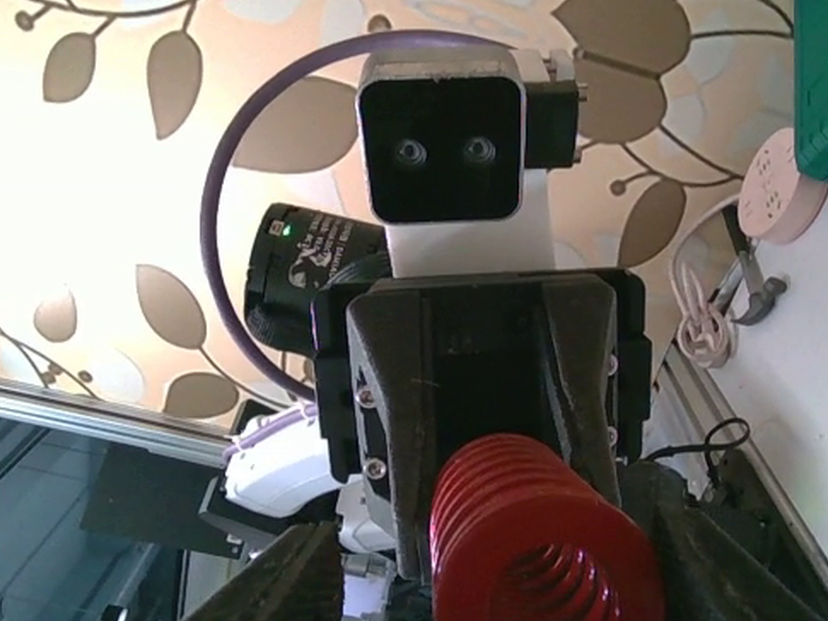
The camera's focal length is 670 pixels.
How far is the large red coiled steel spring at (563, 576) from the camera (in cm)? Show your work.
Physical span: about 2.9 cm
Edges: (434, 582), (657, 572)
Span in pixels = sqrt((657 - 434)^2 + (582 - 572)^2) = 223 px
Distance from the camera = focal length * physical span / span in pixels = 670 * 2.9 / 223 = 8.7 cm
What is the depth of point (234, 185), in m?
0.713
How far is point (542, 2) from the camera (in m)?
0.626
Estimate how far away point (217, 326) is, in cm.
79.1
